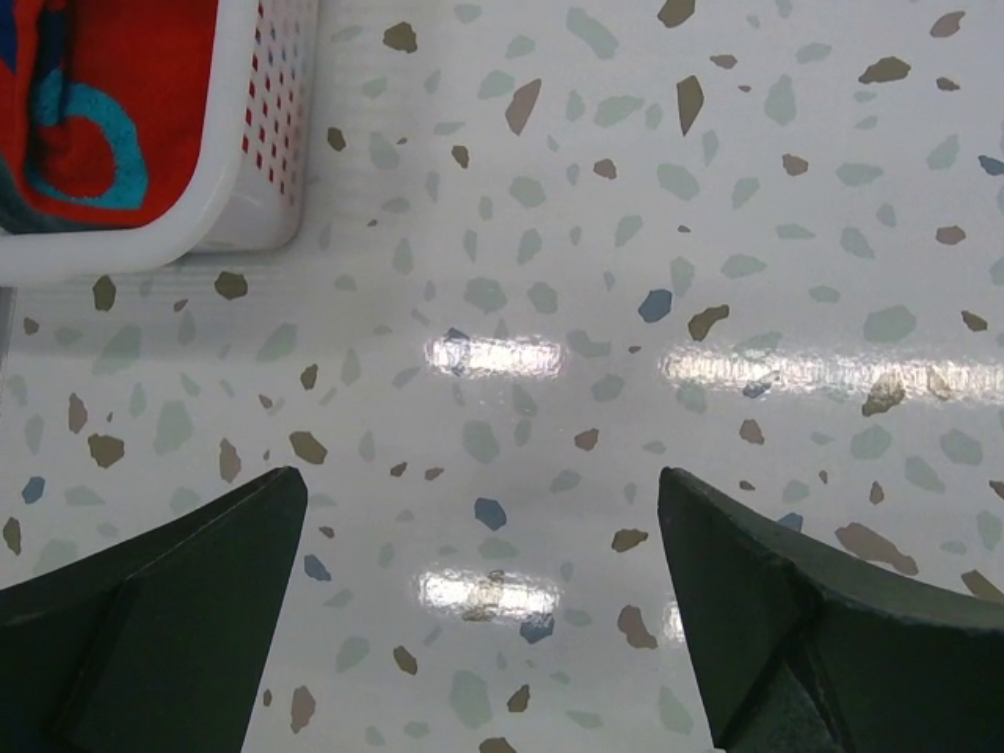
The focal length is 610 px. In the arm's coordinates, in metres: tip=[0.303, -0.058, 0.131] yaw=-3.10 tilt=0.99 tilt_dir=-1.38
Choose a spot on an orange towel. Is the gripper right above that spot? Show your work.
Orange towel: at (94, 112)
Where the gripper would land: (552, 473)
Gap right in the image ≈ -0.199 m
Gap up in the image ≈ 0.162 m
Image right, in the arm's axes = (cos(yaw), sin(yaw)) = (cos(-3.10), sin(-3.10)) = (-0.999, -0.042)
Image up, in the arm's axes = (-sin(yaw), cos(yaw)) = (0.042, -0.999)
Move = gap right * image right + gap up * image up = -0.199 * (-0.999, -0.042) + 0.162 * (0.042, -0.999) = (0.206, -0.153) m
Goal = tip + move = (0.303, -0.058) + (0.206, -0.153) = (0.509, -0.211) m
Length of the move = sqrt(0.206^2 + (-0.153)^2) = 0.257 m
Lined up (within 0.02 m)? 0.257 >= 0.02, so no
